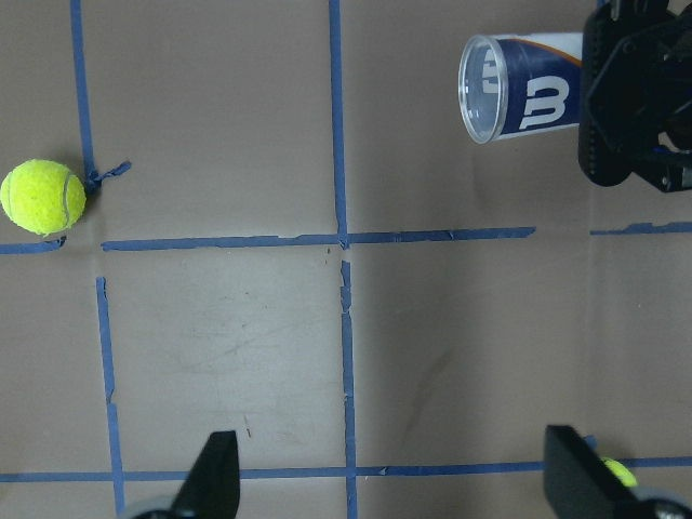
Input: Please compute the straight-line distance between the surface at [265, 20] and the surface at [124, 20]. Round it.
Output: 0.13m
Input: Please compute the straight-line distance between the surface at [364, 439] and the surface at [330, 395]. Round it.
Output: 0.06m
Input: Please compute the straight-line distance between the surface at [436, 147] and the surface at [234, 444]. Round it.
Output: 0.38m
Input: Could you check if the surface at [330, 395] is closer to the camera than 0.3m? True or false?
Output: false
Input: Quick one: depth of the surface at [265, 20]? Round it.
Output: 0.46m
